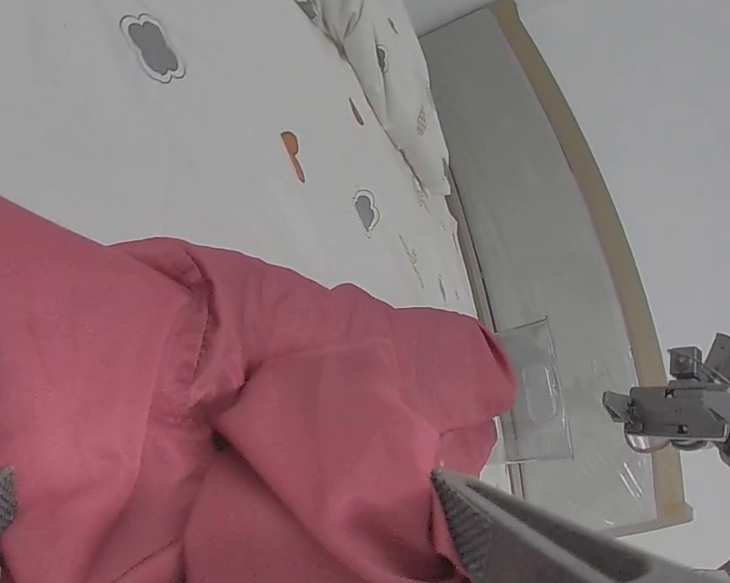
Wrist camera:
The estimated depth of the surface at 547,10 from the camera is 1.371 m.
The camera is separated from the surface at 453,376 by 0.445 m.
The extra depth of the surface at 380,63 over the surface at 17,19 is 0.499 m.
